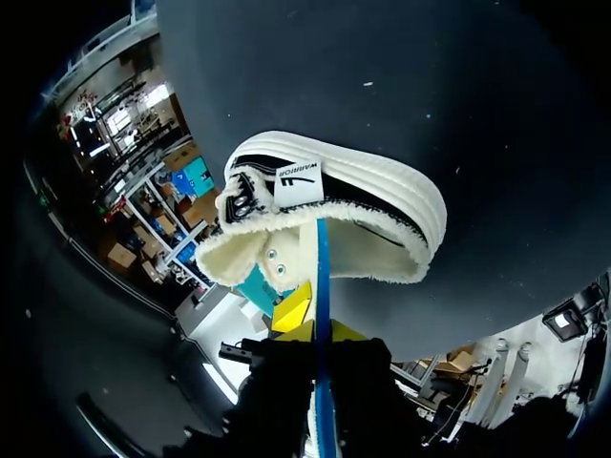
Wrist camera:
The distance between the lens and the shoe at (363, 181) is twelve centimetres.
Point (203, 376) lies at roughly two hundred sixty-nine centimetres from the camera.
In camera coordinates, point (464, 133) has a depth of eight centimetres.
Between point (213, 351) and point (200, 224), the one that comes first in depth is point (200, 224).
